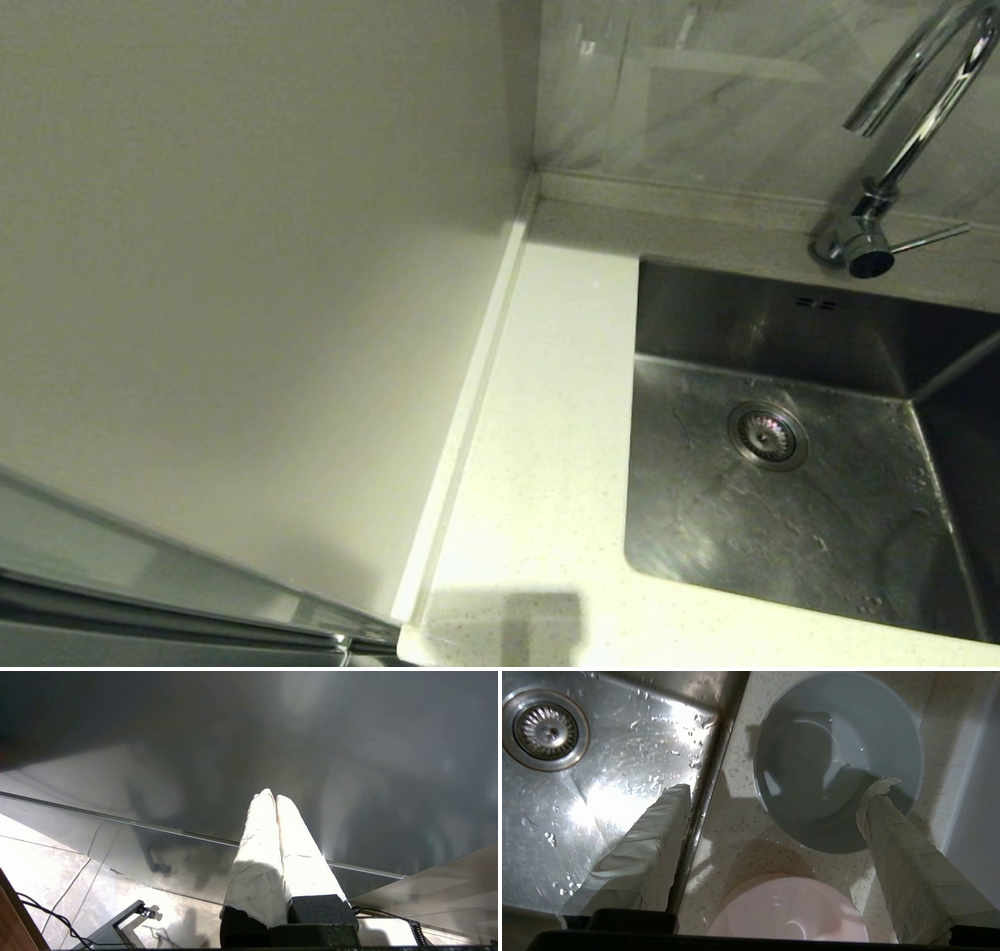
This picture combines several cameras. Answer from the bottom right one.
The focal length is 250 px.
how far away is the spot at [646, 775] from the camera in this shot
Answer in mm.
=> About 386mm
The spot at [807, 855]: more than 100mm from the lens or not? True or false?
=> True
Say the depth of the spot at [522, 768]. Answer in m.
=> About 0.358m
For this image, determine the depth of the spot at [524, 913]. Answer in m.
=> About 0.363m
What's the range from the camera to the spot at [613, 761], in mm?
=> About 377mm
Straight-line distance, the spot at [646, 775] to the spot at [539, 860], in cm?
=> About 20.2cm
